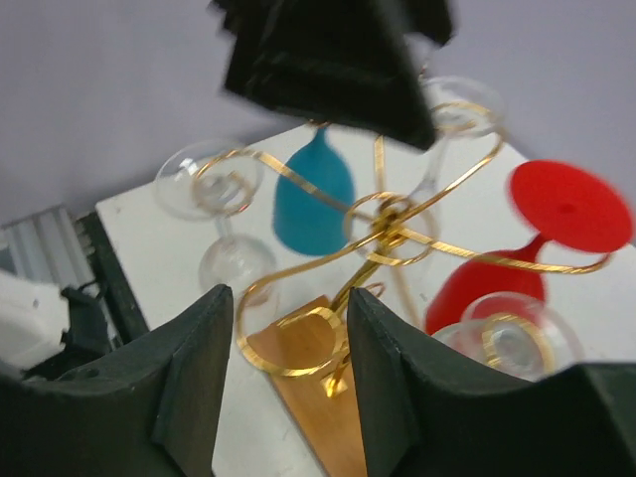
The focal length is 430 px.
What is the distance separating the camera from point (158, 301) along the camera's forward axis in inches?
22.80

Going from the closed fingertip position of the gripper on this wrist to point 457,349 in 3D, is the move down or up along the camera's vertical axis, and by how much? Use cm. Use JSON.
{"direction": "down", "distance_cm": 3.7}

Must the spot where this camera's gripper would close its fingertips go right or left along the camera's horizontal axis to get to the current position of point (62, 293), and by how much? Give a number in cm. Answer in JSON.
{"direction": "left", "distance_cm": 23.9}

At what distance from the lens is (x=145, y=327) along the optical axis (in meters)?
0.56

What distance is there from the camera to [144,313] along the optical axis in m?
0.57

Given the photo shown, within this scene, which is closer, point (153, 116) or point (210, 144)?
point (153, 116)

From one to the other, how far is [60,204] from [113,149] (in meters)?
0.12

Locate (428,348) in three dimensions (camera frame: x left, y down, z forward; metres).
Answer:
(-0.023, 0.023, 0.090)

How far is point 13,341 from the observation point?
1.149 ft

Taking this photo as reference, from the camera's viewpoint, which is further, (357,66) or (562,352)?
(562,352)

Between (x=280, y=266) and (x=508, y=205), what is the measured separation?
1.303ft

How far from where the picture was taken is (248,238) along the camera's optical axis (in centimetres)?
63.8

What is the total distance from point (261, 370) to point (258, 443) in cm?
8.4

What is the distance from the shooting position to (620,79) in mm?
624

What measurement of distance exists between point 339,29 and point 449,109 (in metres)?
0.20

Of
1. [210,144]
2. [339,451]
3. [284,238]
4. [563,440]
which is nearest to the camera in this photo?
[563,440]

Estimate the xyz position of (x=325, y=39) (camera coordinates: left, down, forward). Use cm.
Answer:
(-0.2, -6.9, 14.9)

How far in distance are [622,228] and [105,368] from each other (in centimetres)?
28.0

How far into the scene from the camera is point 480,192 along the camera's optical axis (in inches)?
29.23

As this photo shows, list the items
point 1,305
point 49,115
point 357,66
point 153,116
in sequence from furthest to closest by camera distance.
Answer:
1. point 153,116
2. point 49,115
3. point 1,305
4. point 357,66

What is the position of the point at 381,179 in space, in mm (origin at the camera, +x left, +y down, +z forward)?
(-103, -98, 720)

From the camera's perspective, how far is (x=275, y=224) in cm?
42.7

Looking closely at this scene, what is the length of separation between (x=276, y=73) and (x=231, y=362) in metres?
0.45

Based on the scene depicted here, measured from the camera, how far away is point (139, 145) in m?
0.65

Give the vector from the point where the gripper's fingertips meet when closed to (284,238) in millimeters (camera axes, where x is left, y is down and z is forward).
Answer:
(23, -19, 281)

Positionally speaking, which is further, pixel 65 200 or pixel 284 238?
pixel 65 200

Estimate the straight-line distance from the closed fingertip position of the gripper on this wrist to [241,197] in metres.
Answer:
0.15
